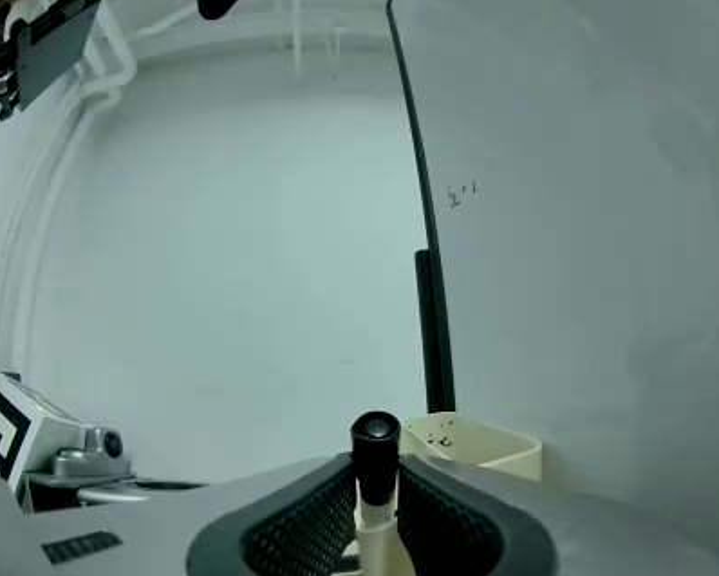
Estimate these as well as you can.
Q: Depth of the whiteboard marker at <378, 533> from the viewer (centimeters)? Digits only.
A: 9.8
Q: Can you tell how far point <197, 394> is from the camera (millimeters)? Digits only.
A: 1250
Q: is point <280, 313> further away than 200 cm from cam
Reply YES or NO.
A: NO
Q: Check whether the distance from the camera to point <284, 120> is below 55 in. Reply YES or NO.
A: NO
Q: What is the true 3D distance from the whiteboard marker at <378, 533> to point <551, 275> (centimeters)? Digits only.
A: 15.9
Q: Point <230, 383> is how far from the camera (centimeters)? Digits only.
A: 128.4
